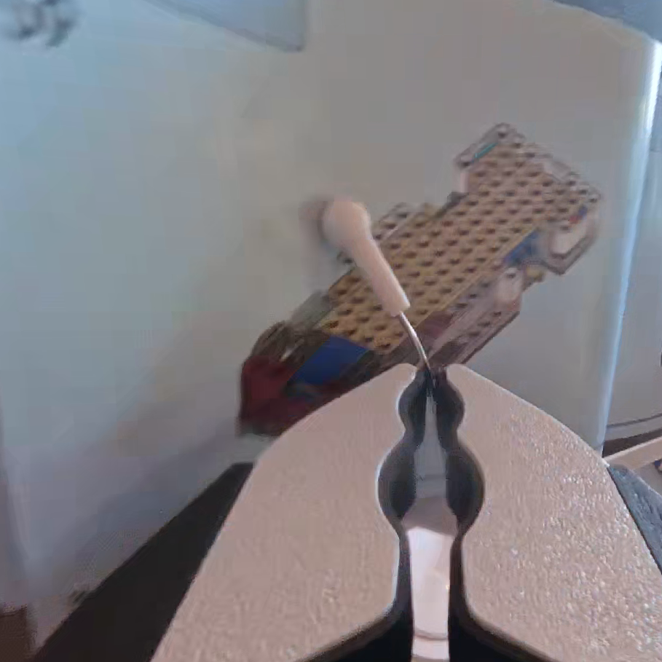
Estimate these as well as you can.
Tell me the distance from the camera to pixel x=373, y=394. Give it in cm.
11.3 cm
Tell me the distance from the camera to pixel x=594, y=229. Give it in cm.
16.6 cm
Tell me the distance from the camera to pixel x=119, y=355. Give it in cm.
11.3 cm
Tell me the distance from the camera to pixel x=62, y=140. Give it in cm.
10.1 cm
Tell me the distance from the camera to pixel x=57, y=331. Give it in cm.
10.6 cm
Tell me the distance from the camera to pixel x=515, y=37. Give it in cm.
14.2 cm
